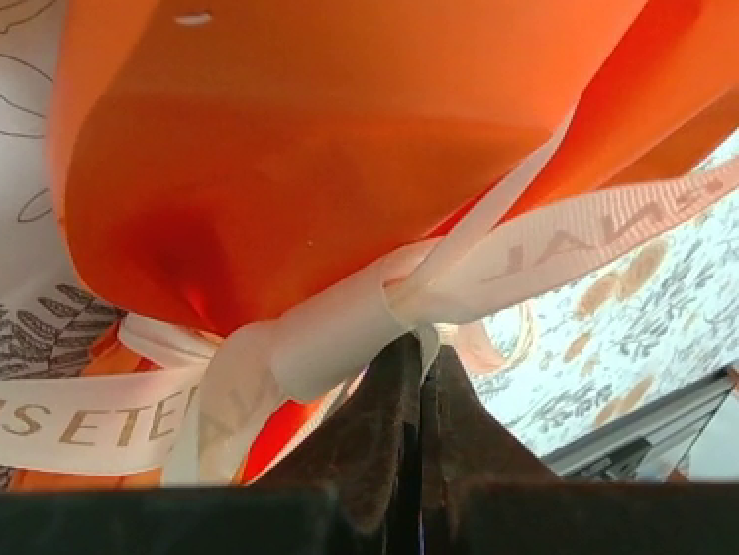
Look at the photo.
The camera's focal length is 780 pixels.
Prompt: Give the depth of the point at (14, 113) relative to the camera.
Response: Maybe 14.7 cm.

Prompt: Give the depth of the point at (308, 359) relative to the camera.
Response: Maybe 13.8 cm.

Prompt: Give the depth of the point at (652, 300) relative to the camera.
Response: Maybe 45.9 cm.

